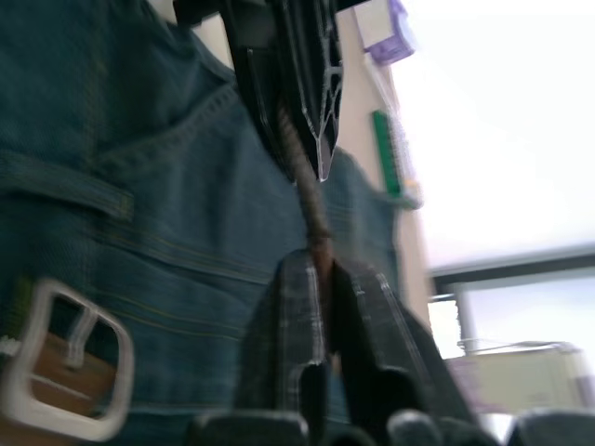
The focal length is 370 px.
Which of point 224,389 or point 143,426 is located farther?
point 224,389

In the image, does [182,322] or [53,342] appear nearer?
[53,342]

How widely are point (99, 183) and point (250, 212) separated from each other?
12.0cm

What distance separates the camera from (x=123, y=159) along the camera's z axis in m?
0.173

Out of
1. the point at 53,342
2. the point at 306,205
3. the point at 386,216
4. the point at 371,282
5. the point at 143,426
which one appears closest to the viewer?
the point at 371,282

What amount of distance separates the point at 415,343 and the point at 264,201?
23.1 centimetres

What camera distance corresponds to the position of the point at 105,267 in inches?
6.07

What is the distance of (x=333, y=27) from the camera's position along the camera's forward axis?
0.379 ft

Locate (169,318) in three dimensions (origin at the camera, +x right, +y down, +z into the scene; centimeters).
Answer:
(-6.5, 4.9, 18.2)

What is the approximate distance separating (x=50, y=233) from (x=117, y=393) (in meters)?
0.068

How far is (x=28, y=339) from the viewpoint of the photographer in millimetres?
120

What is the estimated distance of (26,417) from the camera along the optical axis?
0.113 meters

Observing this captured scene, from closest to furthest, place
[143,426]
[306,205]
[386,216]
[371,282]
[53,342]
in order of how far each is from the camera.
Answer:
[371,282]
[306,205]
[53,342]
[143,426]
[386,216]

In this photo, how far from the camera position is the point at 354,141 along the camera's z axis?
0.511 m

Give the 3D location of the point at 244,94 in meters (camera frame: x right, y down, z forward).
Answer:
(-0.017, -0.041, 0.118)

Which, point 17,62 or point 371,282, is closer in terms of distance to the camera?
point 371,282

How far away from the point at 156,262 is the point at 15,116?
3.30 inches

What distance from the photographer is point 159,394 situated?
0.543 ft

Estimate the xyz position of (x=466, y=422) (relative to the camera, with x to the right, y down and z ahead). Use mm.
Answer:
(26, 31, 55)

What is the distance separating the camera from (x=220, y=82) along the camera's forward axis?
263 mm

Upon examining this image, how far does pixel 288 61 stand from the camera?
0.354 feet

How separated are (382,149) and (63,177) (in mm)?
508

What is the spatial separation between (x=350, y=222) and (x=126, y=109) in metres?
0.274
